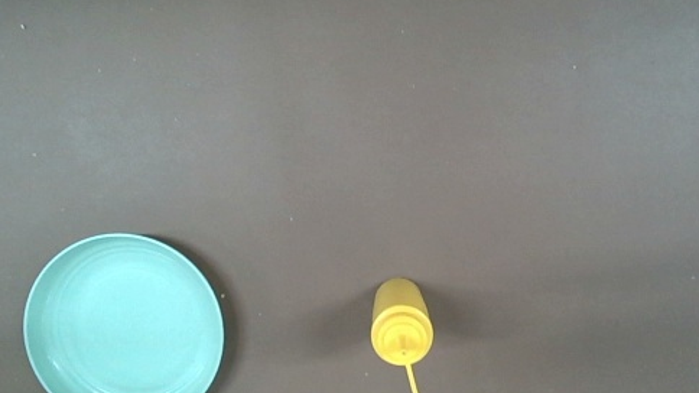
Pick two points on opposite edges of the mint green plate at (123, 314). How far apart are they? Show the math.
True size ≈ 19.6 cm
Edge pixels: (28, 356), (216, 302)
Size in the image = √((216 − 28)² + (356 − 302)²) = 196 px
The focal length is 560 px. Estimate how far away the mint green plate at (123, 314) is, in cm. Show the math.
Distance from the camera = focal length × true size ÷ size in the image = 560 × 19.6 ÷ 196 = 56.0 cm
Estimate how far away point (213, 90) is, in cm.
55.3
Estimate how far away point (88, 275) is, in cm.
55.9
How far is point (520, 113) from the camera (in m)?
0.552
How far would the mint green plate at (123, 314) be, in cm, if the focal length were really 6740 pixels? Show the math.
Distance from the camera = focal length × true size ÷ size in the image = 6740 × 19.6 ÷ 196 = 674.0 cm
